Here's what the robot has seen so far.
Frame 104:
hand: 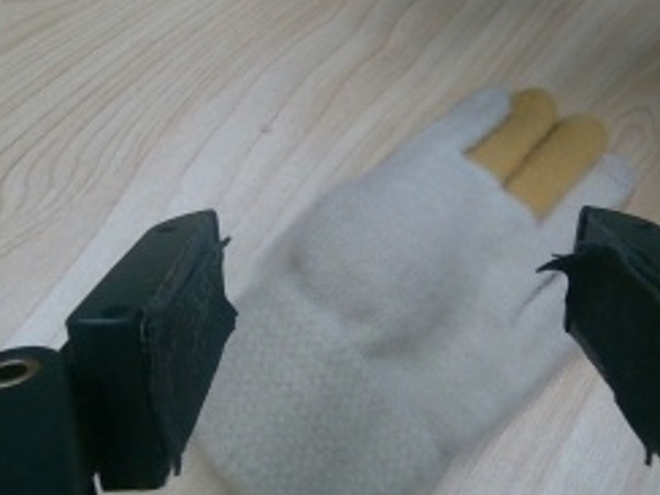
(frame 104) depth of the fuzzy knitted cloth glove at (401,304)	175mm
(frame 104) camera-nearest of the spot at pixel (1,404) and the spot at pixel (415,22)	the spot at pixel (1,404)
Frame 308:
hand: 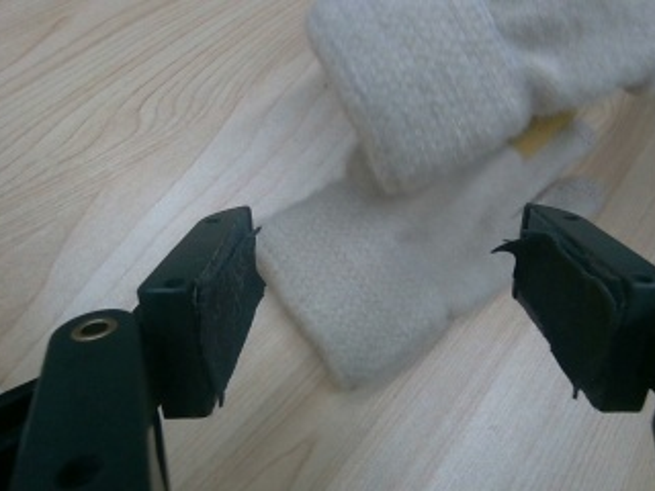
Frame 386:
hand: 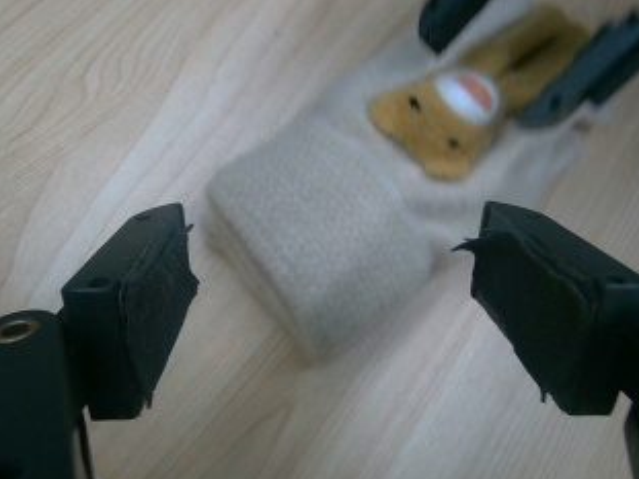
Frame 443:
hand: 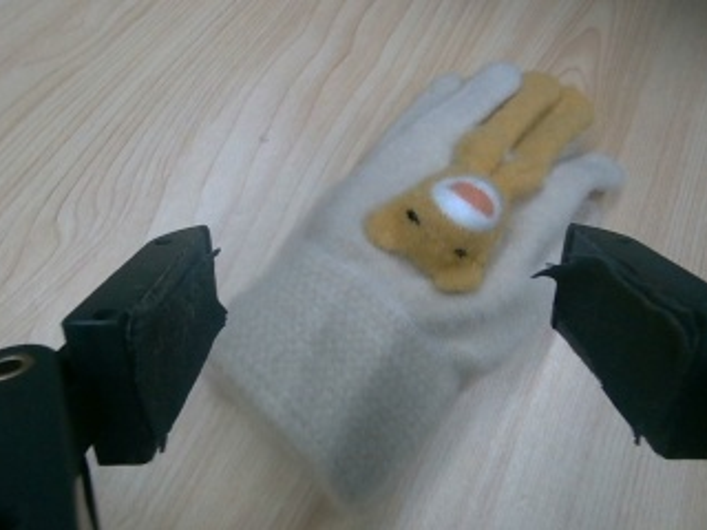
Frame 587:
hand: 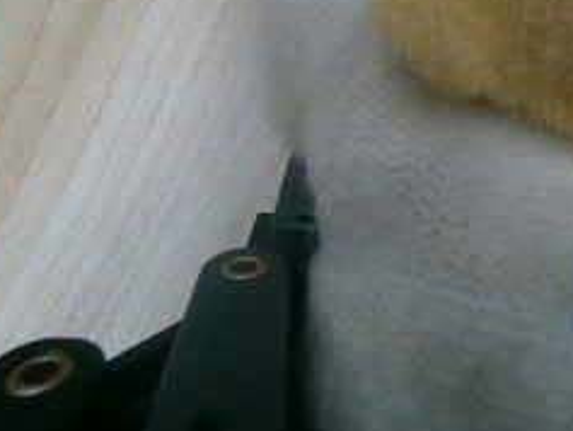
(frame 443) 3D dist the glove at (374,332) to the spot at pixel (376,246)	29mm
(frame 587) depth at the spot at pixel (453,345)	61mm
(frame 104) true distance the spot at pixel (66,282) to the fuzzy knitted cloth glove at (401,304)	107mm
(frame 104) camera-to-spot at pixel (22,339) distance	180mm
